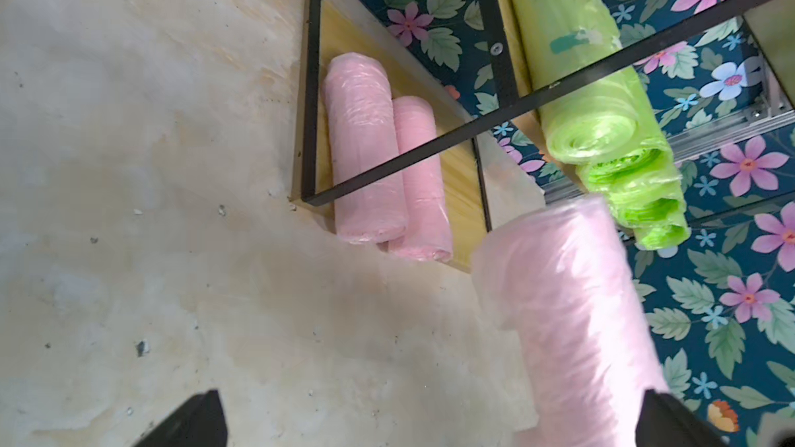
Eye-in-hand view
Query: In pixel coordinates where y counts downward from the top row, which of the light green roll at pixel column 568, row 28 or the pale pink roll at pixel column 423, row 242 has the smaller y value? Format: JSON
Result: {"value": "the light green roll"}
Query: When the wrist drifts left in the image from above the light green roll at pixel column 568, row 28, is it going toward or away from the pale pink roll at pixel column 423, row 242? Format: JSON
Result: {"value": "toward"}
Query: If I rotate the picture 90 degrees clockwise, is the gripper below or above the light green roll at pixel column 568, row 28? Format: JSON
Result: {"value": "above"}
Query: Using screen coordinates where y increases downward, is the dy needed to move a cursor from the pale pink roll at pixel column 423, row 242 to the light green roll at pixel column 568, row 28 negative or positive? Format: JSON
Result: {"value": "negative"}
